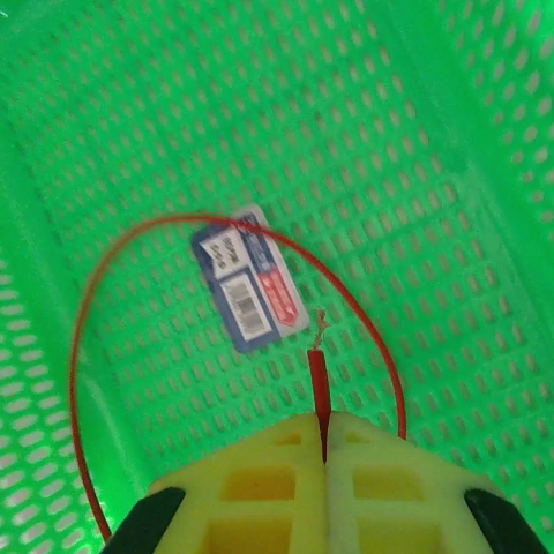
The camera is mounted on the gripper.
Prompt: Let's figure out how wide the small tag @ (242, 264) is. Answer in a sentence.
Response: The true width of the small tag @ (242, 264) is 3.4 cm.

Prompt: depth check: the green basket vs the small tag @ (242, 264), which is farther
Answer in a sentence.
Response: Seen from the camera, of the green basket and the small tag @ (242, 264) the further one is the small tag.

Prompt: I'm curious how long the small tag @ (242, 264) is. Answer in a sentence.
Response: Based on the photo, the length of the small tag @ (242, 264) is estimated at 5.1 cm.

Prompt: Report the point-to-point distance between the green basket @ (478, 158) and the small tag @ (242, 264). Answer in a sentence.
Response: The estimated distance from the small tag @ (242, 264) to the green basket @ (478, 158) is 9.9 cm.

